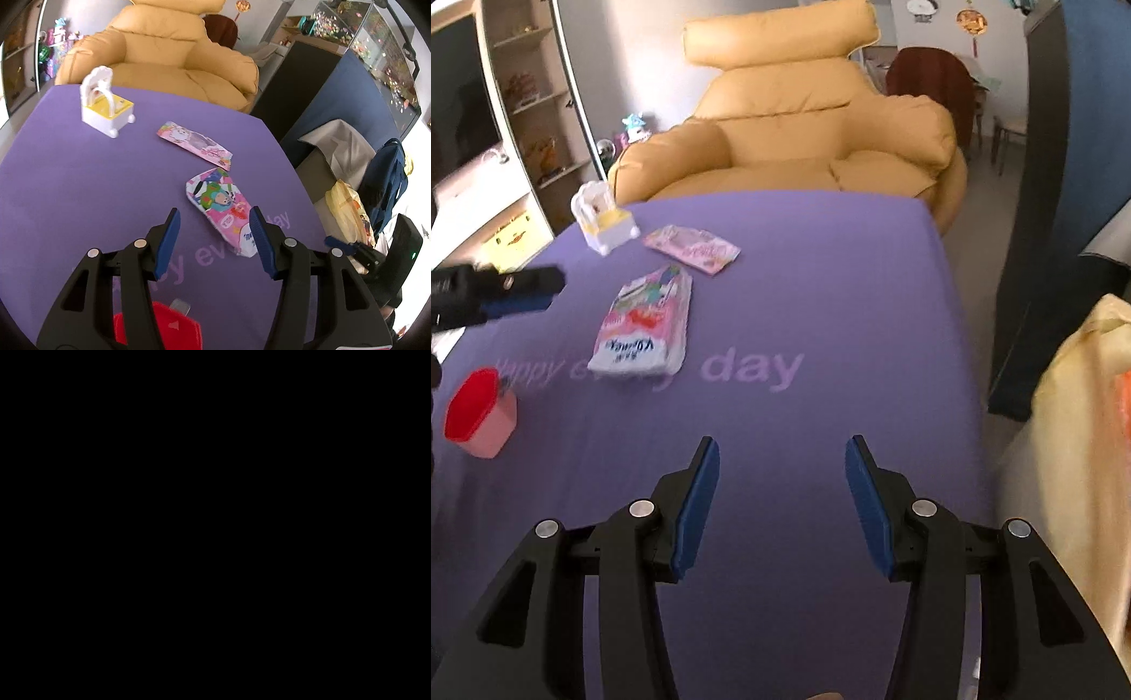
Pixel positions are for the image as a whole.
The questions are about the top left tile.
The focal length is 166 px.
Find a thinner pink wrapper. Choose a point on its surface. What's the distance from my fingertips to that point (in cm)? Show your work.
Where the fingertips would meet: pixel (213, 215), depth ≈ 13.1 cm
Thinner pink wrapper: pixel (195, 144), depth ≈ 22.8 cm
Ahead = object depth − fingertip depth = 22.8 − 13.1 = 9.7 cm
Right of the fingertips ≈ -2.5 cm
Down from the fingertips ≈ -7.3 cm
Distance = √(ahead² + right² + down²) = √(9.7² + (-2.5)² + (-7.3)²) = 12.4 cm
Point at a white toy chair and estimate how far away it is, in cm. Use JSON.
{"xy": [106, 108], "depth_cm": 17.7}
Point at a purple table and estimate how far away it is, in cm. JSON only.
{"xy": [81, 188], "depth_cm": 13.3}
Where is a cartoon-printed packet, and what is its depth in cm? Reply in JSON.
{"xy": [224, 212], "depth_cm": 17.3}
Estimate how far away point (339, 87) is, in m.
0.431
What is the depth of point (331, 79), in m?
0.418
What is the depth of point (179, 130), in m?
0.227
